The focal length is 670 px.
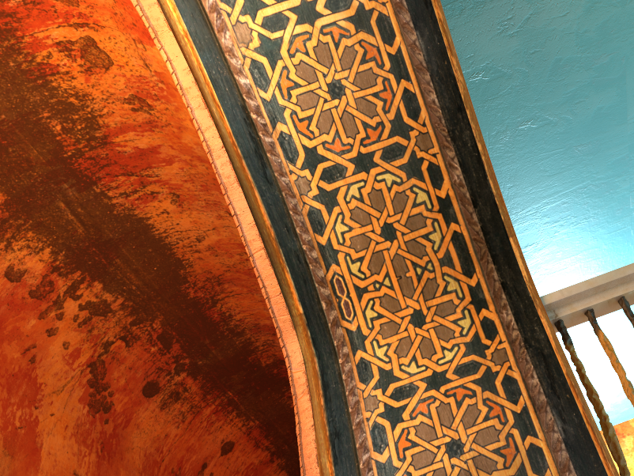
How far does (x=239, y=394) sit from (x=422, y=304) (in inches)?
146

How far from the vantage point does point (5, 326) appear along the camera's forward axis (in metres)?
4.84

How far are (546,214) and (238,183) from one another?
224cm

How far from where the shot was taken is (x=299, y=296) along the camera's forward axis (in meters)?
3.33

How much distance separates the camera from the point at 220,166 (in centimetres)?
334

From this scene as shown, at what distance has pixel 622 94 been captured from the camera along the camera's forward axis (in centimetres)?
390

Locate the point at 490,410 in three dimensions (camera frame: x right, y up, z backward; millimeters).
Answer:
(716, -720, -2700)

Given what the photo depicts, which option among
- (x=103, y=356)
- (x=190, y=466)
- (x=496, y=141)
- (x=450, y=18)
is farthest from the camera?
(x=190, y=466)

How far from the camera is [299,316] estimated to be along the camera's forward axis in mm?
3318

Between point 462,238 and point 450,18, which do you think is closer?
point 462,238

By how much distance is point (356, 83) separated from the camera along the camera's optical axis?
3.21 m

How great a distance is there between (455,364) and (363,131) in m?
1.17

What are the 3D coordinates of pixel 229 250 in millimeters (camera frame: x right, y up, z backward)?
(-632, -100, -5407)

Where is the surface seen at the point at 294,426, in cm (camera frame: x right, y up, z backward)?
(-20, -194, -709)

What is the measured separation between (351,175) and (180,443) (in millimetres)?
3764

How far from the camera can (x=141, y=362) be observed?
573 cm

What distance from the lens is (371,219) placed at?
10.8 ft

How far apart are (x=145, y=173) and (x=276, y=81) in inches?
77.7

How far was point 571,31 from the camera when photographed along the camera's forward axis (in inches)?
142

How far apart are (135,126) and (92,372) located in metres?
1.87

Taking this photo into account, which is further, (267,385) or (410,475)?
(267,385)

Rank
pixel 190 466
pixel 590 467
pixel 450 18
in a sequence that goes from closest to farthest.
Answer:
pixel 590 467 < pixel 450 18 < pixel 190 466

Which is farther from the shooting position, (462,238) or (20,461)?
(20,461)
